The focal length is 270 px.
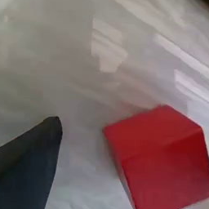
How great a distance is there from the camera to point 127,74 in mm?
108

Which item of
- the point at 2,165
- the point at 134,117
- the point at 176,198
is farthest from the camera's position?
the point at 134,117

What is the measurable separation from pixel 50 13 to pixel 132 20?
0.032 meters

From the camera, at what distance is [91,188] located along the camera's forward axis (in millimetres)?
119

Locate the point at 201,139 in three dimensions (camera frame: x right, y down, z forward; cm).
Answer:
(3.2, 1.1, 8.8)

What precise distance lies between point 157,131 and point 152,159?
0.54 inches

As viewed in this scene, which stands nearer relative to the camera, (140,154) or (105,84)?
(140,154)

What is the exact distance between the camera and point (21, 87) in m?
0.102

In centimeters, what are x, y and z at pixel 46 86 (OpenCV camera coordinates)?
(-2.2, -0.7, 10.3)

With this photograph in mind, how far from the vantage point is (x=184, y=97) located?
4.56 inches

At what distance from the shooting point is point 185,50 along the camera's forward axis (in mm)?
110

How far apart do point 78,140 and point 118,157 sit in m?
0.029

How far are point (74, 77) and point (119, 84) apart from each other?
0.019m

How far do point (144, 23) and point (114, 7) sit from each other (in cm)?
1.3

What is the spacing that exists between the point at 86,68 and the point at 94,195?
0.187ft

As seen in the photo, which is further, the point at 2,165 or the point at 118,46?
the point at 118,46

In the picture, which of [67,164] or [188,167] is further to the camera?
[67,164]

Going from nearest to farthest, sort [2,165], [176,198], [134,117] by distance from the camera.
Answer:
[2,165] → [176,198] → [134,117]

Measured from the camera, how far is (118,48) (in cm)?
10.4

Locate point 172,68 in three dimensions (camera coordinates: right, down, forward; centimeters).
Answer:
(2.9, -1.5, 11.1)

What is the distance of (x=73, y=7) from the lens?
0.097 metres

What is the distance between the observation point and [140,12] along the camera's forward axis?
0.335ft

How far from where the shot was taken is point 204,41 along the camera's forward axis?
0.362ft
